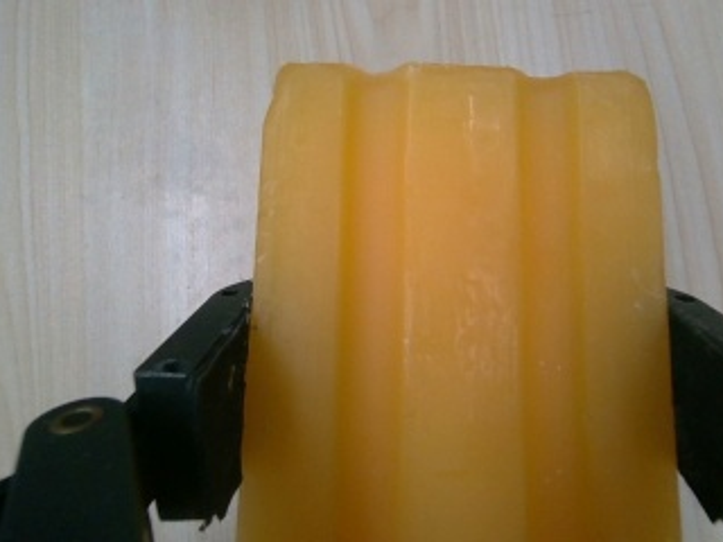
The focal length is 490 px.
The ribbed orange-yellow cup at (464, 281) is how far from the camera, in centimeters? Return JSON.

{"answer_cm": 7.7}

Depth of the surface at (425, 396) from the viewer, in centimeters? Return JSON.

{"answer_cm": 7.5}

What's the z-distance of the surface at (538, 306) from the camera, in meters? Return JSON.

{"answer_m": 0.078}

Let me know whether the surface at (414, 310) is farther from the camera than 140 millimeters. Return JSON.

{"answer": false}

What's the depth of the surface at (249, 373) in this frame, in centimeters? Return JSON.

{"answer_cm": 8.1}

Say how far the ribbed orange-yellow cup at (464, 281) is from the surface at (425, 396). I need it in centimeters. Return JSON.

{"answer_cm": 1.9}

